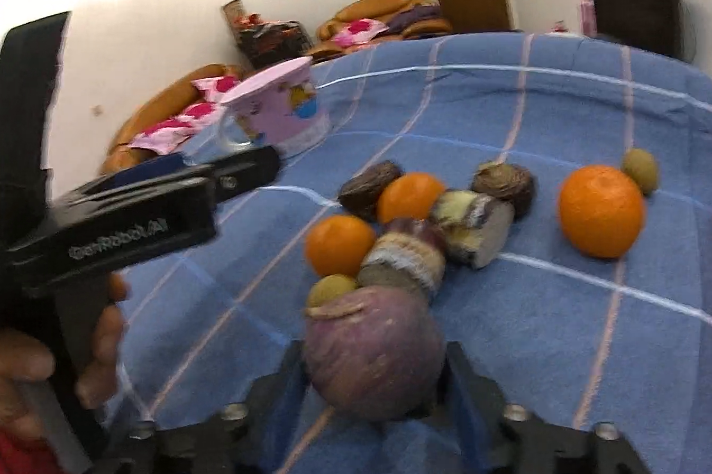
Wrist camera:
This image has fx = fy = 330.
### Moving straight at a fixed speed, which of the small yellow-green fruit at column 640, row 165 or the purple fruit at column 375, row 344 would take the camera more seconds to touch?
(A) the purple fruit
(B) the small yellow-green fruit
B

### To set a cup at the far left of the pair in the image, next to which object should it go, the purple fruit at column 375, row 344 or the small yellow-green fruit at column 640, row 165?
(A) the purple fruit
(B) the small yellow-green fruit
A

### To tow the purple fruit at column 375, row 344 over to the small yellow-green fruit at column 640, row 165, which way should the robot drag it, left or right?
(A) right
(B) left
A

### If the small yellow-green fruit at column 640, row 165 and the purple fruit at column 375, row 344 swapped places, would the small yellow-green fruit at column 640, row 165 look bigger to the camera afterward?
(A) yes
(B) no
A

